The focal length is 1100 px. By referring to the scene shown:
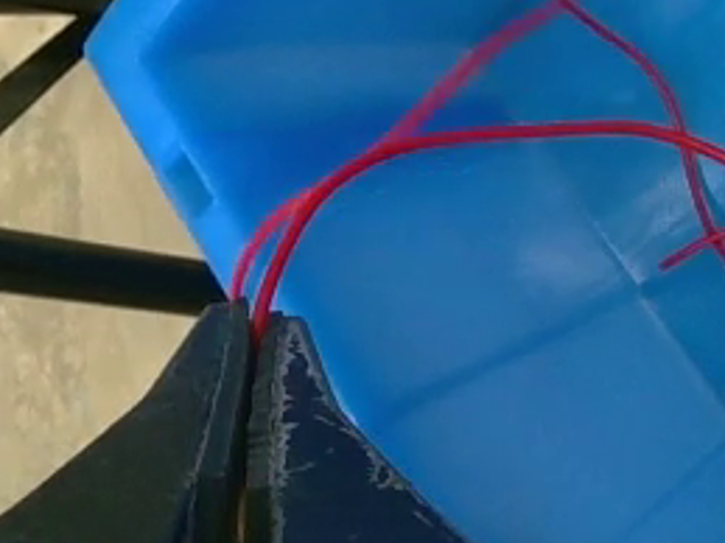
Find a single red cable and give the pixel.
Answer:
(718,216)

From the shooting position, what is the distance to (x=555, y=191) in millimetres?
264

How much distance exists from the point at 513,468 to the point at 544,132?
3.55 inches

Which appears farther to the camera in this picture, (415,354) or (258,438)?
(415,354)

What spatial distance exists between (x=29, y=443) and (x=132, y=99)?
258mm

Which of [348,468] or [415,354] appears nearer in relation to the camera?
[348,468]

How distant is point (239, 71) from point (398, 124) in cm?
4.5

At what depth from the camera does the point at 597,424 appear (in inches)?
9.03

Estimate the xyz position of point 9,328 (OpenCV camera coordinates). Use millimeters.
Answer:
(-135, 22, 417)

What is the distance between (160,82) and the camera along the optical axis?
19.6 cm

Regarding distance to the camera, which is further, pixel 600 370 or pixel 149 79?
pixel 600 370

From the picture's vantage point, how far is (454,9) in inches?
9.62

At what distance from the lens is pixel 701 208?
0.25 m

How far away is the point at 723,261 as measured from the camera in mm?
247

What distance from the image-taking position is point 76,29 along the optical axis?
31.4 cm

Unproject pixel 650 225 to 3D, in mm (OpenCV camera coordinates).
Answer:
(66, -11, 255)

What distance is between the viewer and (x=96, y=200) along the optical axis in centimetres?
37.5

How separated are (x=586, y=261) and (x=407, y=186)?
0.05 metres
